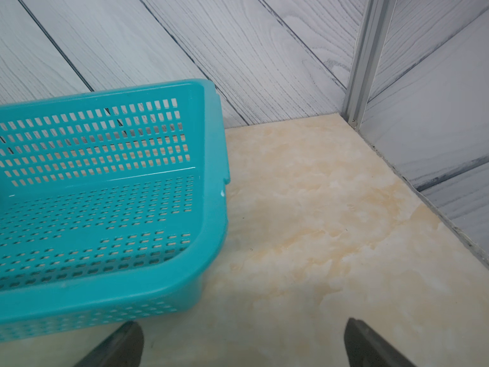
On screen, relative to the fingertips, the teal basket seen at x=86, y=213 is higher.
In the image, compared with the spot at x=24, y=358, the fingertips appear higher.
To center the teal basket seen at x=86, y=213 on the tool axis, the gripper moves 0.198 metres to the left and 0.041 metres down.
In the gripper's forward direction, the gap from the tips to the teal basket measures 0.167 metres.
